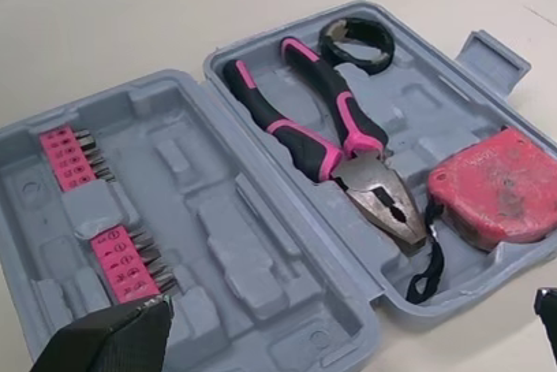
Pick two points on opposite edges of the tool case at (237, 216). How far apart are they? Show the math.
True size ≈ 26.3 cm
Endpoints: (27, 341), (512, 53)
Size in the image = √((512 - 27)² + (341 - 53)²) = 564 px
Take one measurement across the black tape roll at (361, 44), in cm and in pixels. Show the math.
True size ≈ 4.5 cm
Endpoints: (319, 35), (394, 52)
Size in the image = √((394 - 319)² + (52 - 35)²) = 77 px
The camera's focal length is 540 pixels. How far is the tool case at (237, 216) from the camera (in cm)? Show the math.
Depth = focal length × true size / size in the image = 540 × 26.3 / 564 = 25.2 cm
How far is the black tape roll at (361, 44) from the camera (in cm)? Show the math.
Depth = focal length × true size / size in the image = 540 × 4.5 / 77 = 31.6 cm
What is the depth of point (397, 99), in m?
0.298
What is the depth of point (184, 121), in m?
0.284
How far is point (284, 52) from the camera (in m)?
0.312
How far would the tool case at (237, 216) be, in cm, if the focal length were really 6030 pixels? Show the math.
Depth = focal length × true size / size in the image = 6030 × 26.3 / 564 = 281.2 cm
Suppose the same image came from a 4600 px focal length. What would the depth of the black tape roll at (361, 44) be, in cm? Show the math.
Depth = focal length × true size / size in the image = 4600 × 4.5 / 77 = 268.8 cm
